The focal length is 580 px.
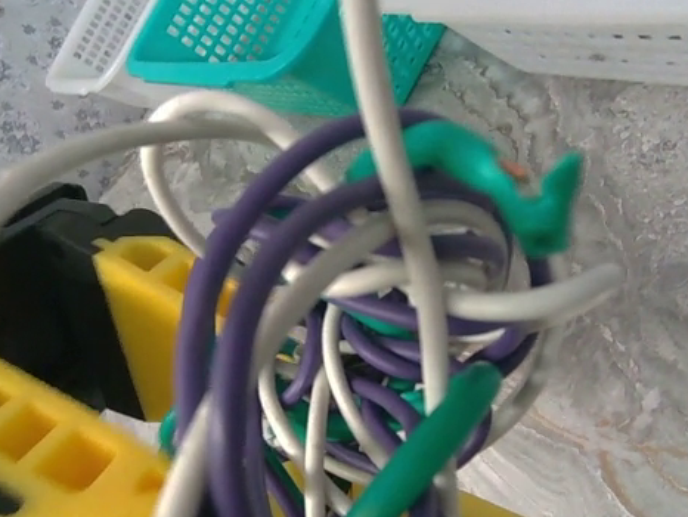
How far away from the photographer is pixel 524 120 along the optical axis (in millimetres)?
315

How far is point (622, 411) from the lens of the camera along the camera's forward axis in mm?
224

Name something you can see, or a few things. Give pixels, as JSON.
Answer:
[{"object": "cables", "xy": [420, 498]}]

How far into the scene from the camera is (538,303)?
0.225ft

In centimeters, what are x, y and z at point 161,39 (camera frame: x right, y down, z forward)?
(-15.3, -18.4, 48.0)

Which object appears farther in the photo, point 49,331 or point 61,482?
point 49,331

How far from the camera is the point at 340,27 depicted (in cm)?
30.3

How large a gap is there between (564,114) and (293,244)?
27.6cm

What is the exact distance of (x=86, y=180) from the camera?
72.6 centimetres

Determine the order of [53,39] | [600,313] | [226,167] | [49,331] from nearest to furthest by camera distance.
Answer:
[49,331]
[600,313]
[226,167]
[53,39]

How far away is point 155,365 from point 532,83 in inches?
10.32

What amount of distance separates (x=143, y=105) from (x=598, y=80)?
499 millimetres

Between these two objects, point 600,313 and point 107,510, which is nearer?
point 107,510

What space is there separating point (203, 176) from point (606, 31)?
0.385 m

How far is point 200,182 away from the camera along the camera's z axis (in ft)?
1.732

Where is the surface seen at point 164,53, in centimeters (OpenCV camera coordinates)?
(-15.1, -17.2, 48.2)

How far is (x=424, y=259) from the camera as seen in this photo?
68 mm

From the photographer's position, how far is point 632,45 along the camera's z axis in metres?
0.227
